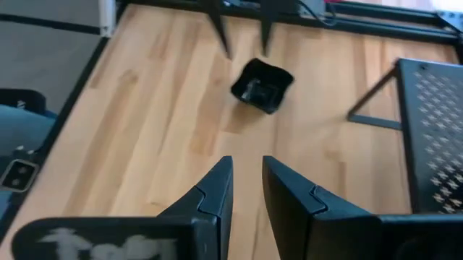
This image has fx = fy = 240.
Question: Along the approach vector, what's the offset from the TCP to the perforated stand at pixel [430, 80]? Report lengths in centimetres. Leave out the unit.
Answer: 18.1

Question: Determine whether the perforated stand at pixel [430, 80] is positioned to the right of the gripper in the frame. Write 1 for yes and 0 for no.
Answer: 1

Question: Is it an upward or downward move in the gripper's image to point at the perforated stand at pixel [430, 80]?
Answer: up

